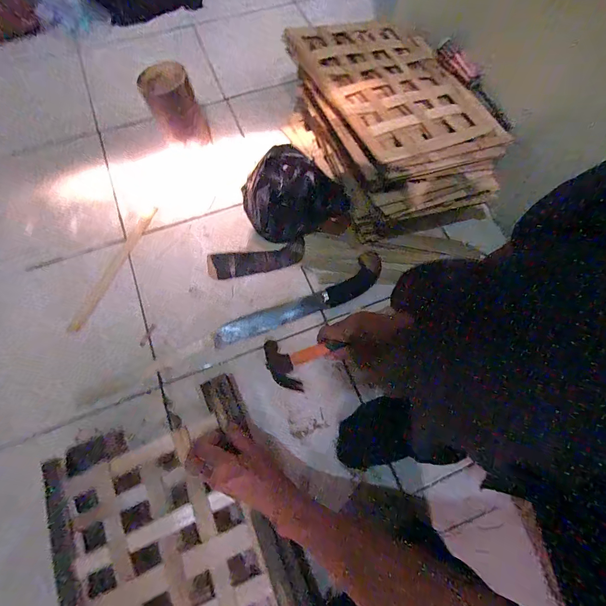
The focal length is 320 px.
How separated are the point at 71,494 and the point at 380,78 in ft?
2.572

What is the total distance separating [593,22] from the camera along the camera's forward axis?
525 mm

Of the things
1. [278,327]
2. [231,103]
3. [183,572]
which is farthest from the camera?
[231,103]

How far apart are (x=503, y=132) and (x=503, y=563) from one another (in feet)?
2.070

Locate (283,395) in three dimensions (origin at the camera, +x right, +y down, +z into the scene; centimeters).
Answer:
(-3.1, 15.1, 52.7)

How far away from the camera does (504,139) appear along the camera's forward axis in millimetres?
538

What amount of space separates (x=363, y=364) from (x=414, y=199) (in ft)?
0.966

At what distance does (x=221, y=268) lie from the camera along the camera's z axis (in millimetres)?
579

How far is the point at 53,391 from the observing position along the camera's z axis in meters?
0.525

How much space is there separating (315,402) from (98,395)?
356mm

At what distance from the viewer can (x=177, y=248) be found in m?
0.612

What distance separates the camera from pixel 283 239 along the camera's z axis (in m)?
0.616

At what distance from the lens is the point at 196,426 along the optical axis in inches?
18.40

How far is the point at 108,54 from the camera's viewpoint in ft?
2.774

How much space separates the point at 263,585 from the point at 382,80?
784mm

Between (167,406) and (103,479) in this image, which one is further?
(167,406)

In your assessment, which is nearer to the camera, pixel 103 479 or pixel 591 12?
pixel 103 479

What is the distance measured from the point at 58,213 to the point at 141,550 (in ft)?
1.983

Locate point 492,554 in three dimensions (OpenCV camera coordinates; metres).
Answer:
(0.238, 0.317, 0.406)

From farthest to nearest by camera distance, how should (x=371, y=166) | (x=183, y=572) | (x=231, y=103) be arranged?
1. (x=231, y=103)
2. (x=371, y=166)
3. (x=183, y=572)

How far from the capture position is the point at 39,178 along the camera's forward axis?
0.656m

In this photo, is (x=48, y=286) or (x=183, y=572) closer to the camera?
(x=183, y=572)

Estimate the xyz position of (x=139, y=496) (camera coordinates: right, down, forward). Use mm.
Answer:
(-216, 256, 427)
